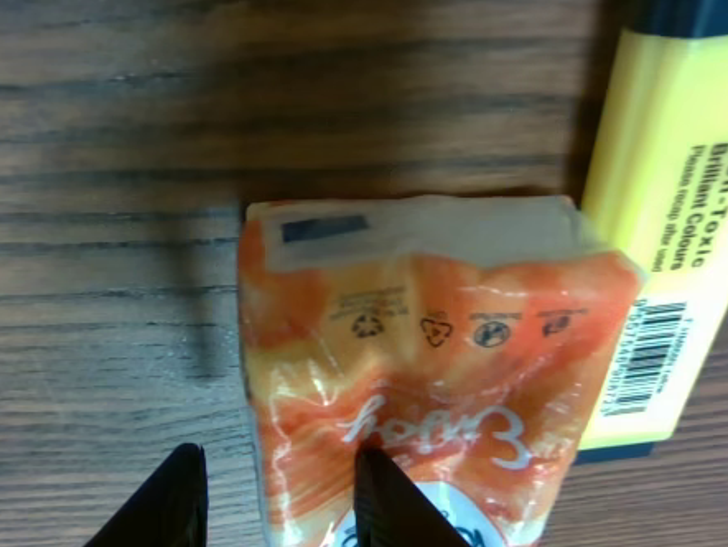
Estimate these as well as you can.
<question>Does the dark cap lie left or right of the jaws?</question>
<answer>right</answer>
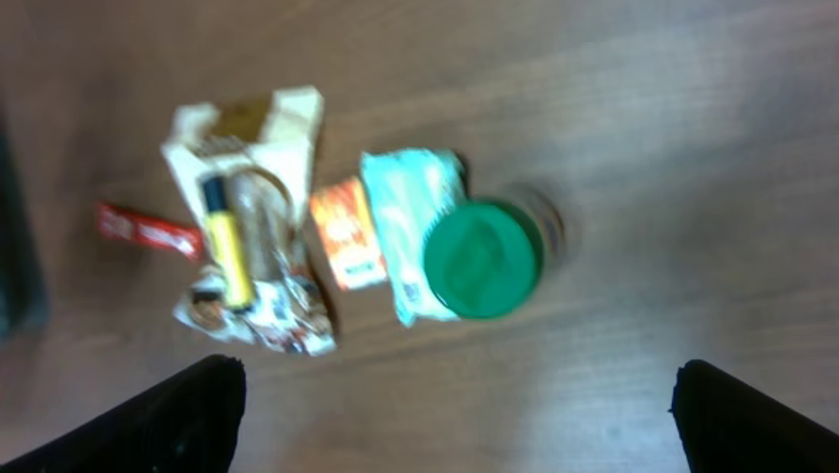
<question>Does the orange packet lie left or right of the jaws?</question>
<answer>left</answer>
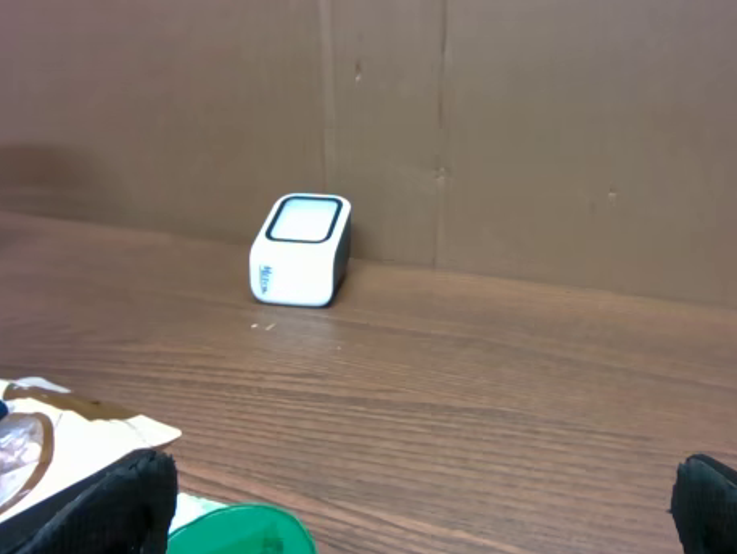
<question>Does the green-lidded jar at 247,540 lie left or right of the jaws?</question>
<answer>left</answer>
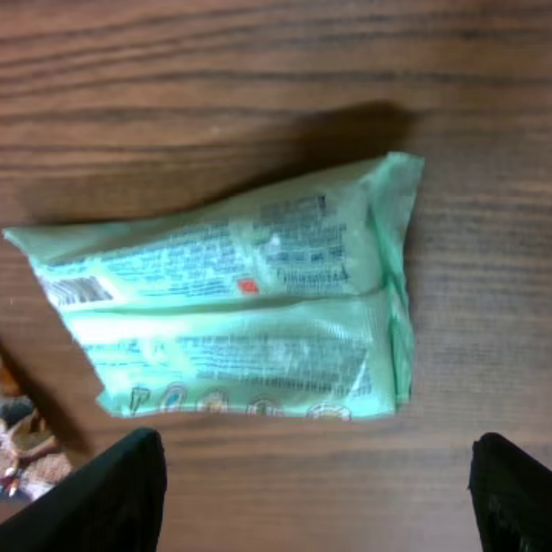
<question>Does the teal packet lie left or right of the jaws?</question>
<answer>left</answer>
